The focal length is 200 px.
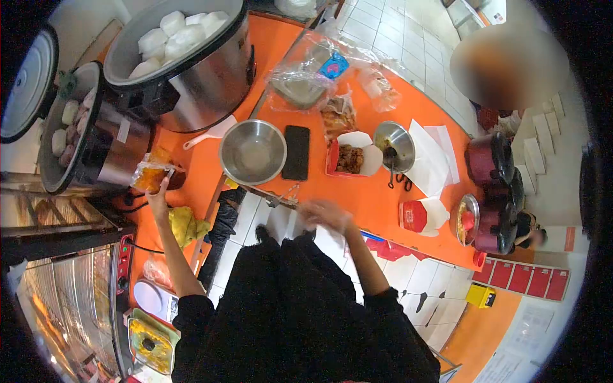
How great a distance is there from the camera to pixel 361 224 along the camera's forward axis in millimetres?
585

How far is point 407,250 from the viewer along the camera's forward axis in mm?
1090

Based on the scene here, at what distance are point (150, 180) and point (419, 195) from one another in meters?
0.88

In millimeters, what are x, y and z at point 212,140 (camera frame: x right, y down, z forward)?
(-242, -146, 524)

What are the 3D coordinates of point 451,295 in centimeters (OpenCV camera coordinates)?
(197.2, 131.9, 160.7)

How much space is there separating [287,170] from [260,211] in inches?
33.65

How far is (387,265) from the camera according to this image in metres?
1.43

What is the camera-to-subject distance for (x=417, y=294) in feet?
4.92

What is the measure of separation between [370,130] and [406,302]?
71.07 inches

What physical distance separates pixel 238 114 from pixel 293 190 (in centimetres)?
29.4

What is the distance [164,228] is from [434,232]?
75.7 cm

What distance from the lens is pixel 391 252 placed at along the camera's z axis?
1.10 meters

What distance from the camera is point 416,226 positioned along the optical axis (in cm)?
51.2

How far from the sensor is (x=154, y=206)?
402 mm

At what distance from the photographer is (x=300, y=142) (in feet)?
1.88

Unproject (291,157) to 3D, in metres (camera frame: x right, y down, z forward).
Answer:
(-0.012, -0.096, 0.566)

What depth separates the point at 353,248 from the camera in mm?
418

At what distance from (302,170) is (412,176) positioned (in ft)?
1.38
